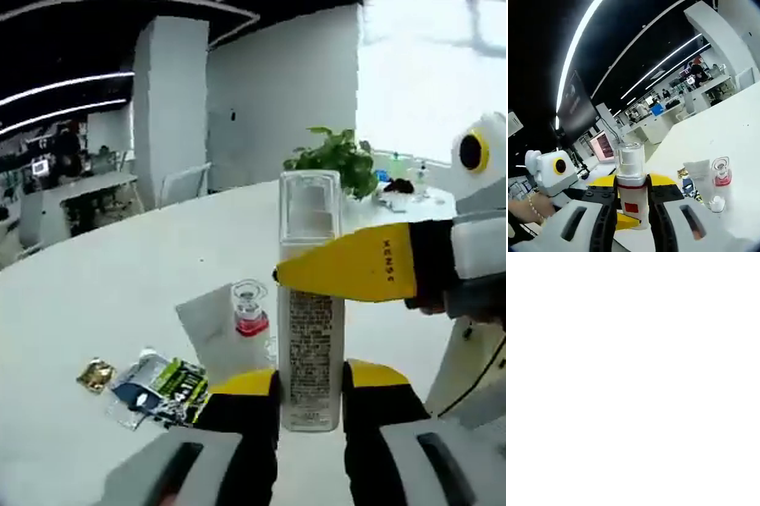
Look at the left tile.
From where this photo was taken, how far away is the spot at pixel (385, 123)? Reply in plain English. The spot at pixel (385, 123) appears at a camera distance of 1.97 meters.
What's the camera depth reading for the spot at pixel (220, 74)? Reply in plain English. From the viewpoint of this photo, the spot at pixel (220, 74) is 3.16 meters away.
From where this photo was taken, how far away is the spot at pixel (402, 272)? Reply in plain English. The spot at pixel (402, 272) appears at a camera distance of 0.07 meters.
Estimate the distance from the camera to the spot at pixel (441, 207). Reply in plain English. The picture puts the spot at pixel (441, 207) at a depth of 1.08 meters.
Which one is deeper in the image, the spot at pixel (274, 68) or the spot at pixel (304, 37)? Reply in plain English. In terms of distance to the camera, between the spot at pixel (304, 37) and the spot at pixel (274, 68) the larger belongs to the spot at pixel (274, 68).
